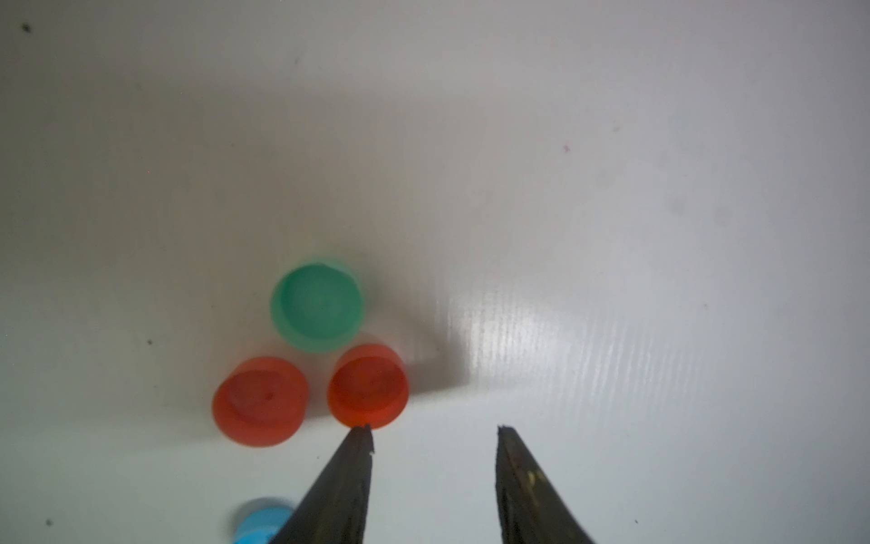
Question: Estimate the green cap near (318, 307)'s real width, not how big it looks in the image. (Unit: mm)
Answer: I'd say 29 mm.

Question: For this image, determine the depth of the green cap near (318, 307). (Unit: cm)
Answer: I'd say 9.5 cm.

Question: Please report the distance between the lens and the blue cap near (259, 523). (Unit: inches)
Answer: Around 4.3 in.

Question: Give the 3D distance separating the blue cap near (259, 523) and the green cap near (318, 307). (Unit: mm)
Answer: I get 82 mm.

